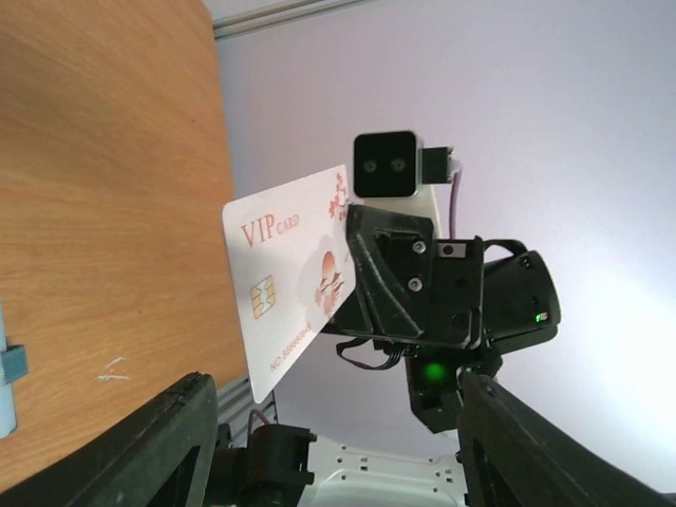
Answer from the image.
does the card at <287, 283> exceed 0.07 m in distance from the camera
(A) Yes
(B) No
A
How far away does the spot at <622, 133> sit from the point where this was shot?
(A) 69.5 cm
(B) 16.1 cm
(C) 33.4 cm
A
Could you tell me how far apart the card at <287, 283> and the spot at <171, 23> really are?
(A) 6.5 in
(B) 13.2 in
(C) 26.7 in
C
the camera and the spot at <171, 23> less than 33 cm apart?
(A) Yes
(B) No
B
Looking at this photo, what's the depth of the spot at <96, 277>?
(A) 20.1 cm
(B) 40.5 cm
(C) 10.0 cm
B
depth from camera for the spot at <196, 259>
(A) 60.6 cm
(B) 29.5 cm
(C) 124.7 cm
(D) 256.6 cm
A
